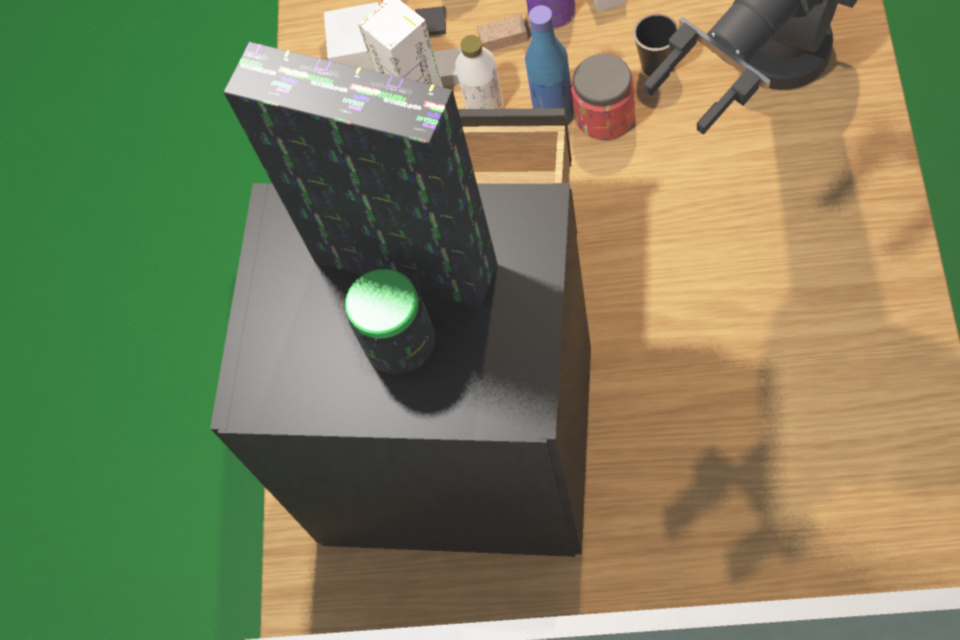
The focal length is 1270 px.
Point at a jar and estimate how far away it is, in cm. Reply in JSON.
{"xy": [603, 96], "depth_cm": 177.1}
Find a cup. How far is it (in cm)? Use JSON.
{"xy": [653, 40], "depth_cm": 188.1}
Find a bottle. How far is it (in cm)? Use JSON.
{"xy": [478, 75], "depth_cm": 179.7}
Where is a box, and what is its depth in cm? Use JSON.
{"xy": [503, 33], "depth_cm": 192.9}
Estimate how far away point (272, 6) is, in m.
2.844
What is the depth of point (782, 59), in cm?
183.1
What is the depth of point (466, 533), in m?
1.539
